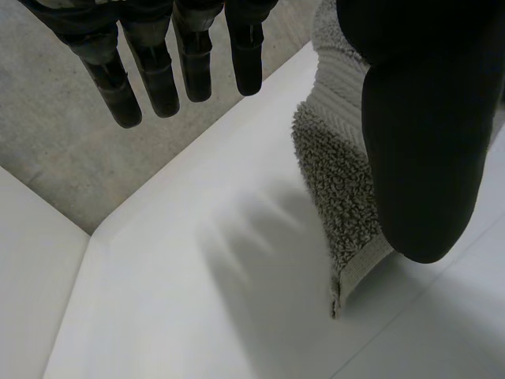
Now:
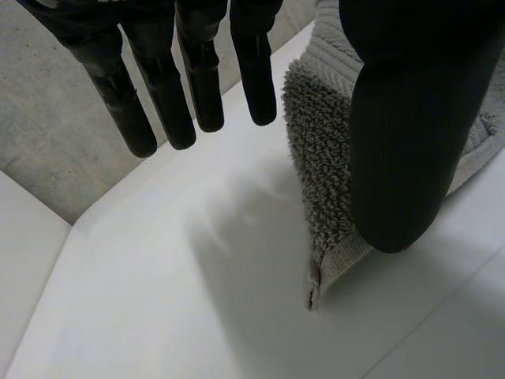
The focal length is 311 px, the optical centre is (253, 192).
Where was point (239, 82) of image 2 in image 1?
[245, 98]
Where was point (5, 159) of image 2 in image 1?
[29, 174]
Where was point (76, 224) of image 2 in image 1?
[95, 234]
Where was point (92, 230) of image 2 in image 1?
[111, 240]
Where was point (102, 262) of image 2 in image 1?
[123, 272]
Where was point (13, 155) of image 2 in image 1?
[36, 170]
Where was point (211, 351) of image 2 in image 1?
[227, 352]
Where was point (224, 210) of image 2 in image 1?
[234, 227]
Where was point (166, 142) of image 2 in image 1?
[177, 156]
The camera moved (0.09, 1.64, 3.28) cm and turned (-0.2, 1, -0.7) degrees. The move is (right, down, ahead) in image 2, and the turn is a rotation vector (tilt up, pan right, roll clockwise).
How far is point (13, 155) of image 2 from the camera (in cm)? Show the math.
Match in image 1: (36, 170)
Lens distortion: small
Without the rotation = (36, 170) rotated by (0.2, -1, 0.7) degrees = (28, 166)
Parallax in x = 28 - 13 = 15 px
Pixels from centre = 28 - 253 = -225 px
Depth = (focal length * move right - pixels from centre * move ahead) / parallax = (311 * 0.09 - (-225) * 3.28) / 15 = (27.99 - (-738)) / 15 = 765.99 / 15 = 51.1 cm
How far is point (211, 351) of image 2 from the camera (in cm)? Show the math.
Match in image 1: (227, 352)
Lens distortion: small
Without the rotation = (227, 352) rotated by (0.2, -1, 0.7) degrees = (220, 351)
Parallax in x = 220 - 211 = 9 px, too small to triangulate
Depth by eye: about 16.0 cm
